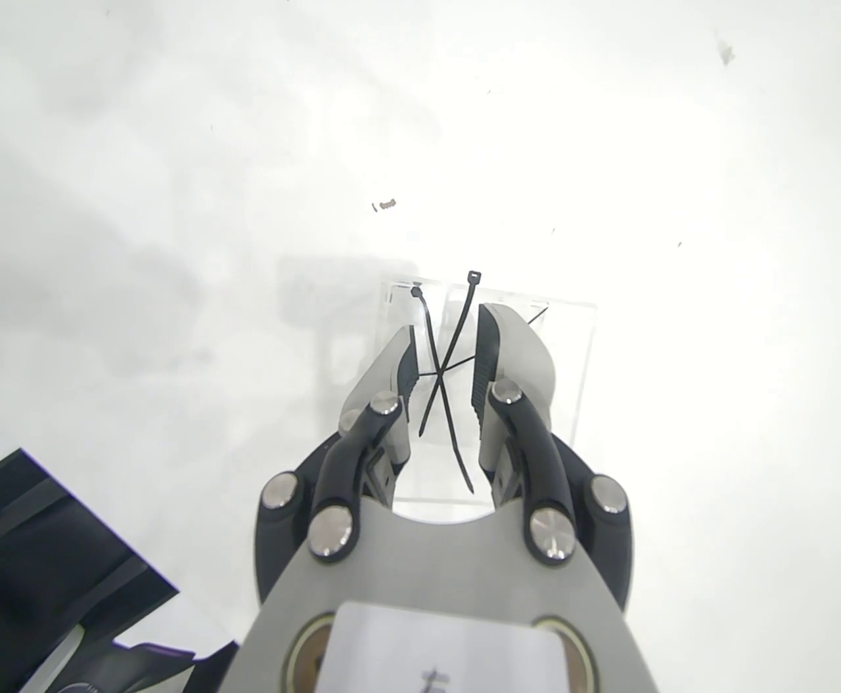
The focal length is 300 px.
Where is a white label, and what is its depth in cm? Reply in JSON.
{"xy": [453, 650], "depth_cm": 4.3}
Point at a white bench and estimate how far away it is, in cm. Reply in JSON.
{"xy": [197, 163], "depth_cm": 13.8}
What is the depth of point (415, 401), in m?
0.162
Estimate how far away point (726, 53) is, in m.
0.161
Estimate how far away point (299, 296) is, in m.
0.150
